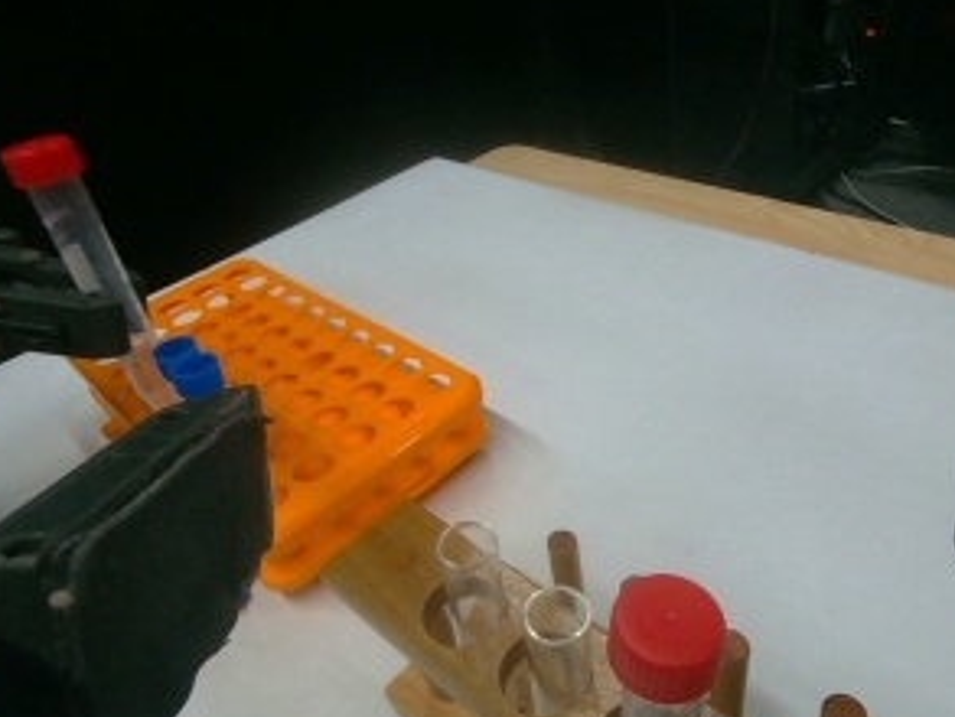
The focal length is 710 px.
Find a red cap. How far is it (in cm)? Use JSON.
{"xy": [669, 630], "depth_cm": 12.4}
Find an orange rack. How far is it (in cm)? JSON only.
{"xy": [369, 405], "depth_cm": 32.7}
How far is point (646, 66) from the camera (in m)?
1.559
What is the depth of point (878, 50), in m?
1.890
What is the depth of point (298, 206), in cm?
116.0
